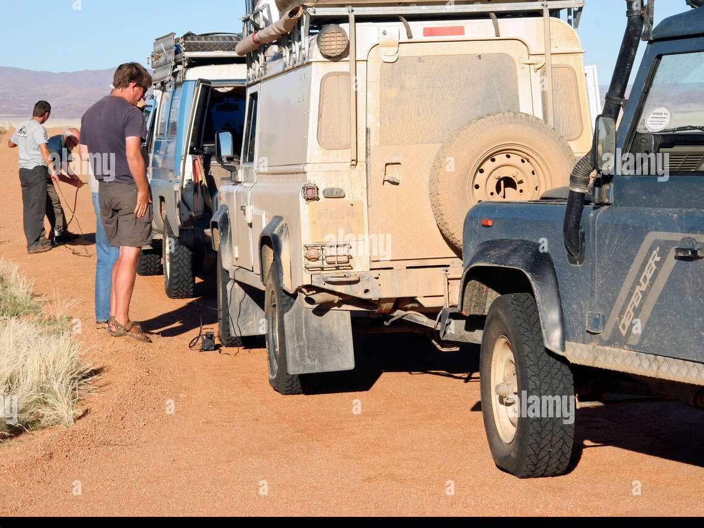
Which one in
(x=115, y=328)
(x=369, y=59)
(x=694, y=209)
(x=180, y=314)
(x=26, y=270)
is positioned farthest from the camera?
(x=26, y=270)

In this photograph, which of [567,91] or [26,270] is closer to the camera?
[567,91]

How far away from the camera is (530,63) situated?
684 cm

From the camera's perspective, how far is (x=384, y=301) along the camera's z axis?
22.3 ft

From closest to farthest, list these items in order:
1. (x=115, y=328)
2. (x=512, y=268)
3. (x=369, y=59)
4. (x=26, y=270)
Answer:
(x=512, y=268) < (x=369, y=59) < (x=115, y=328) < (x=26, y=270)

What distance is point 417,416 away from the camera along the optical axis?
22.4ft

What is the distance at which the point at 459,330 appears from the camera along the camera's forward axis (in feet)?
19.9

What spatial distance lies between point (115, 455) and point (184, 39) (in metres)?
6.62

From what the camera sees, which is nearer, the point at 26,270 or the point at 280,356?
the point at 280,356

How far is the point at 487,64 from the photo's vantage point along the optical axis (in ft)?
22.3

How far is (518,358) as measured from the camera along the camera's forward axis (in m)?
5.03

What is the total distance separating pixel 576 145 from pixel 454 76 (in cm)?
100

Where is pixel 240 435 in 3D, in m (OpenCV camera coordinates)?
(-0.73, 1.13, 6.49)

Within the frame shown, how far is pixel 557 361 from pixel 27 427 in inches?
150

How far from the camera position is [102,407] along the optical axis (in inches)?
284

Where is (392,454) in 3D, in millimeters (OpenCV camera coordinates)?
(241, 1146, 5908)

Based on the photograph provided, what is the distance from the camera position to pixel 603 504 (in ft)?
15.7

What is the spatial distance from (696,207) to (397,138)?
9.19ft

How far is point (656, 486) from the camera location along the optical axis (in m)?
5.09

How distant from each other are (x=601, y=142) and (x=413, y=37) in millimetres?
2656

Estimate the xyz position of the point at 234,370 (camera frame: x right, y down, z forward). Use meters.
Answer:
(-1.02, 0.93, 8.61)

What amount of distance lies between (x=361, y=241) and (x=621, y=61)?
2.56 metres

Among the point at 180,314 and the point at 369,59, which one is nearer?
the point at 369,59
